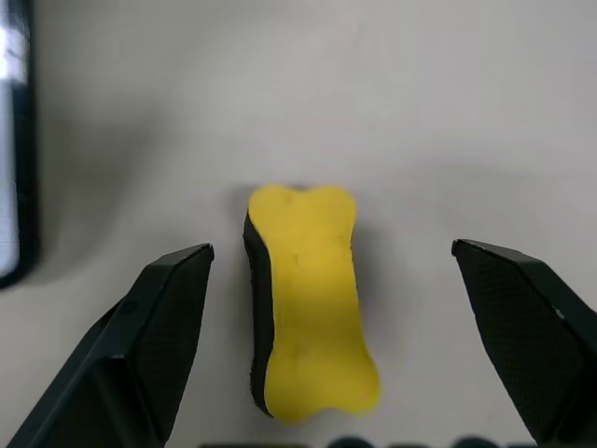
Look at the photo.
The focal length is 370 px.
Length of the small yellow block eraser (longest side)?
6.5 centimeters
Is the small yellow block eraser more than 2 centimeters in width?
Yes
